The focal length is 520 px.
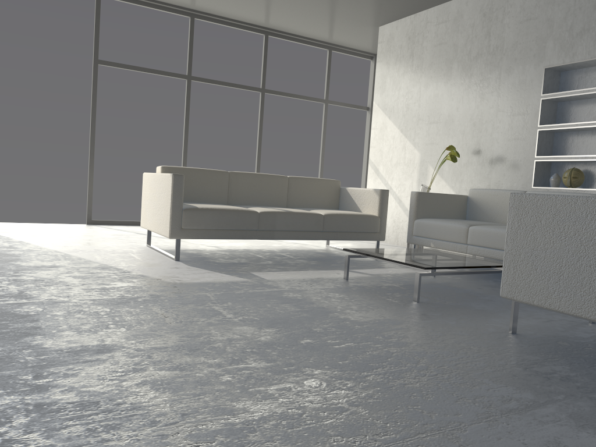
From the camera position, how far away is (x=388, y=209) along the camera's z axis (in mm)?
5831

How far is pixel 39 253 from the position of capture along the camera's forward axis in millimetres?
3435

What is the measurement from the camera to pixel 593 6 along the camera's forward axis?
388cm

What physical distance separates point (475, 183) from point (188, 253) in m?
2.69

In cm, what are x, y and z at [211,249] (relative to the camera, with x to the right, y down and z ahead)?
(-71, 21, 425)

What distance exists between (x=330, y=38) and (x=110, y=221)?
357 cm

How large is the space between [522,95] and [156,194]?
3.13m

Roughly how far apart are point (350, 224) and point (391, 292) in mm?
1336

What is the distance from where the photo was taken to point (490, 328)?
2248 mm

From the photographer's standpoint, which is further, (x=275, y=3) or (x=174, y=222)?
(x=275, y=3)

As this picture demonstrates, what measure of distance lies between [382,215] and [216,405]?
10.7 ft

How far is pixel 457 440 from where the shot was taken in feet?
3.88

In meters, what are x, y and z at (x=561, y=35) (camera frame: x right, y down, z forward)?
(2.09, -1.49, 4.09)

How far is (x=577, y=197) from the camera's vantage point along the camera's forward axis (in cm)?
188

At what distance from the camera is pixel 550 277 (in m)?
1.96

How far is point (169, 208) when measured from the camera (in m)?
3.47

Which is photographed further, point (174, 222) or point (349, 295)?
point (174, 222)

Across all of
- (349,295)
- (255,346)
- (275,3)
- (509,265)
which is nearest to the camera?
(255,346)

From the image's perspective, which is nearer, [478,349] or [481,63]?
[478,349]

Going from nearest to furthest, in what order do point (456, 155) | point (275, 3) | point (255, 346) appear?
point (255, 346) → point (456, 155) → point (275, 3)

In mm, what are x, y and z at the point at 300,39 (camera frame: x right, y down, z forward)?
(26, -2386, 6685)

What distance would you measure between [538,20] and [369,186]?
8.22 ft

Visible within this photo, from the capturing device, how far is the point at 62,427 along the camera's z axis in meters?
1.12
